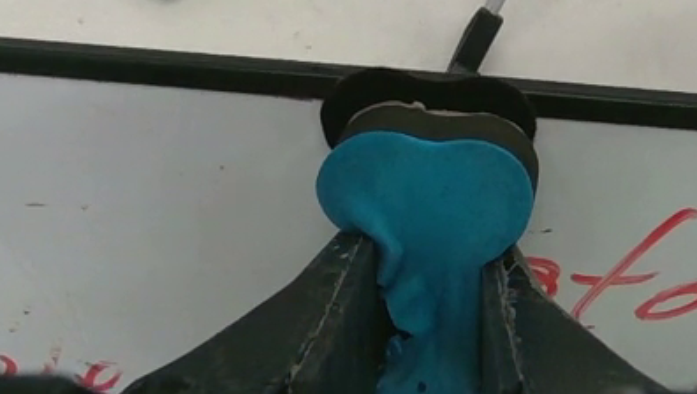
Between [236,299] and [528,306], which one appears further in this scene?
[236,299]

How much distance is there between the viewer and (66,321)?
0.599ft

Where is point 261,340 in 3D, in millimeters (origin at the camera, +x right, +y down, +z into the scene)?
(-10, 17, 93)

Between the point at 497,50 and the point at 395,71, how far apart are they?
0.959 feet

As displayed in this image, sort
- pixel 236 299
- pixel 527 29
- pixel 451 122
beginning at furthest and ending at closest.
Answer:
1. pixel 527 29
2. pixel 236 299
3. pixel 451 122

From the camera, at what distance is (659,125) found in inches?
5.01

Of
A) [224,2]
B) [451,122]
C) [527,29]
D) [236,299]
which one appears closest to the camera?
[451,122]

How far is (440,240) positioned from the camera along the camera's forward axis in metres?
0.123

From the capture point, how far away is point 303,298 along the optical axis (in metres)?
0.107

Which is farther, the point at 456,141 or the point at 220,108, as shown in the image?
the point at 220,108

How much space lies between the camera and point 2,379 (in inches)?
1.52

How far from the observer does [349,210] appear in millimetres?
126

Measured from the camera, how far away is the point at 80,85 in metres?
0.148

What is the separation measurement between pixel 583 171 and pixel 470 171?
29mm

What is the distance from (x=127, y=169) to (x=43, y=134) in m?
0.017

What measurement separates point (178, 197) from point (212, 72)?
0.029 meters

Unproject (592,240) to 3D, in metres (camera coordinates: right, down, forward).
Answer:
(0.047, 0.008, 0.143)

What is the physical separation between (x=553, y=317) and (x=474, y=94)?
1.90 inches

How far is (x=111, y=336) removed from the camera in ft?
0.602

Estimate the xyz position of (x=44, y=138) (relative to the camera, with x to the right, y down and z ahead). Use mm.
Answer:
(-57, -12, 155)

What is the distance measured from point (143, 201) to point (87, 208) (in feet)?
0.038

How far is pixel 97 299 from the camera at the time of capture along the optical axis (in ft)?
0.585

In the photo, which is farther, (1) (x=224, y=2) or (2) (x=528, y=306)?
(1) (x=224, y=2)
